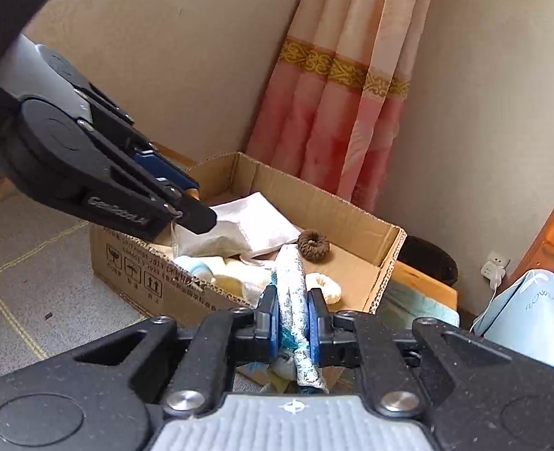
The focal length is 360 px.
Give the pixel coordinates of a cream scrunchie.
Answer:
(328,289)

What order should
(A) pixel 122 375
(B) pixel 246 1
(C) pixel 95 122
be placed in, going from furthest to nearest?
(B) pixel 246 1 → (C) pixel 95 122 → (A) pixel 122 375

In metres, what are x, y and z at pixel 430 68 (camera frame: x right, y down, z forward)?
(0.494, -0.506, 1.021)

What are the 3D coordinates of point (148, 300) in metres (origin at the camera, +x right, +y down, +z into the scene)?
(-0.112, 0.066, 0.297)

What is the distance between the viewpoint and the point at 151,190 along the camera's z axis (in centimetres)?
13.5

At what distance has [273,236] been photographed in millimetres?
420

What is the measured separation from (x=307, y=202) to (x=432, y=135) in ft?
2.73

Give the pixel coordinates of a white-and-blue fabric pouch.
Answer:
(294, 291)

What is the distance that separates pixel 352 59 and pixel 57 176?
2.628 feet

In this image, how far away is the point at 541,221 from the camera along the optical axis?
39.88 inches

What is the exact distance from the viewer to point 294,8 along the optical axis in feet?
2.57

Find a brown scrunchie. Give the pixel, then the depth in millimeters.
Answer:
[313, 245], 431 millimeters

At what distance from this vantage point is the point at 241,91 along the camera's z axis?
80.4 centimetres

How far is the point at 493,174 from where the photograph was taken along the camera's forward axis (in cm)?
104.7

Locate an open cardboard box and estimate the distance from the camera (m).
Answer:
(258, 170), 0.481 m

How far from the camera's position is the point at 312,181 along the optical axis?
90.2 cm

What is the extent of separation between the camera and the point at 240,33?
0.67 m

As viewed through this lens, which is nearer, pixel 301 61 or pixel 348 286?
pixel 348 286

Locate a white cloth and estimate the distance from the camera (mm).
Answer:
(253, 223), 428 mm

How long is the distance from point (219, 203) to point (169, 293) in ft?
0.71

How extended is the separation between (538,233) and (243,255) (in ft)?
3.78

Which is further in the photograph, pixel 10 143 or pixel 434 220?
pixel 434 220
